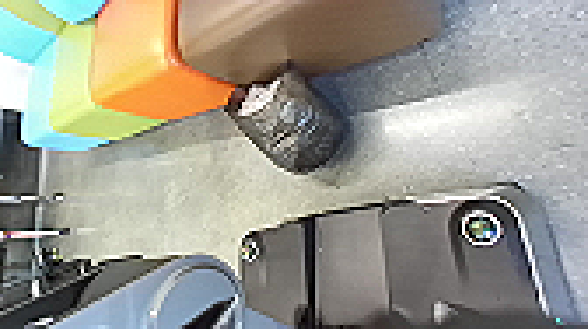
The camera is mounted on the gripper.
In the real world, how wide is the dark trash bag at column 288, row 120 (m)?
0.207 meters
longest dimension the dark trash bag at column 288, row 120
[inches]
12.7 inches
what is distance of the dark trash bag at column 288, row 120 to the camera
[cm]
81.2 centimeters
